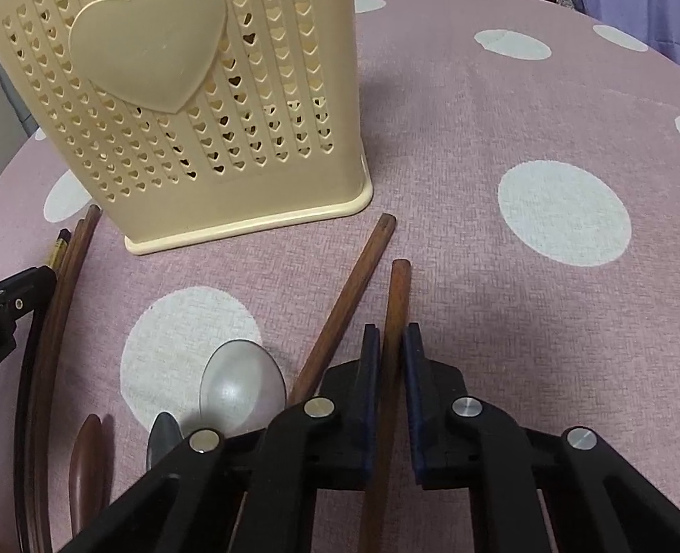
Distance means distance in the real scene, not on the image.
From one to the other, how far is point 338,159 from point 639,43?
41.1cm

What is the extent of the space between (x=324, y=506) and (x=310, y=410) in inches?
1.97

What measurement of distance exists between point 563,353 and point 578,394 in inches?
0.67

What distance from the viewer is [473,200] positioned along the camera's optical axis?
0.16 metres

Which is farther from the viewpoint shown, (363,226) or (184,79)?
(363,226)

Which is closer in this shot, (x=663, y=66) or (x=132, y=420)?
(x=132, y=420)

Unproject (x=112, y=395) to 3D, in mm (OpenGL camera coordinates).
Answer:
(-100, -53, -135)

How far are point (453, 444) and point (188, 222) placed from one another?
0.477 ft

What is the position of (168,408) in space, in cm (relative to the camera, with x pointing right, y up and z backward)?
(-6.9, -5.3, -12.9)

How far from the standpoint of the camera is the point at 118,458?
119mm

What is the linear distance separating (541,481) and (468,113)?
20.2 cm

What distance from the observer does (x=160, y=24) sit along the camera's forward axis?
0.275 feet

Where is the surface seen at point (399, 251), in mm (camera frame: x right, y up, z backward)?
(25, 10, -153)

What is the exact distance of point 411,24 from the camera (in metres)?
0.29

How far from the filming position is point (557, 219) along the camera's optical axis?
0.15 metres

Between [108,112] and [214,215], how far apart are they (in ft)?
0.23

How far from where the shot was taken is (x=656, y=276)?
12.4 cm

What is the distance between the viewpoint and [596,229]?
14.3 centimetres

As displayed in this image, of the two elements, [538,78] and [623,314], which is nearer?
[623,314]

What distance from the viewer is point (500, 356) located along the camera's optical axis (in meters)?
0.12

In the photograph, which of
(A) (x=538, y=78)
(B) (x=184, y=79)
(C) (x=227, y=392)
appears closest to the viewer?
(B) (x=184, y=79)

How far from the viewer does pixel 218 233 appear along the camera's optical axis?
0.551ft

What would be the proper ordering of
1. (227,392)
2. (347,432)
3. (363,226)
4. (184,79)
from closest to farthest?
(347,432), (184,79), (227,392), (363,226)
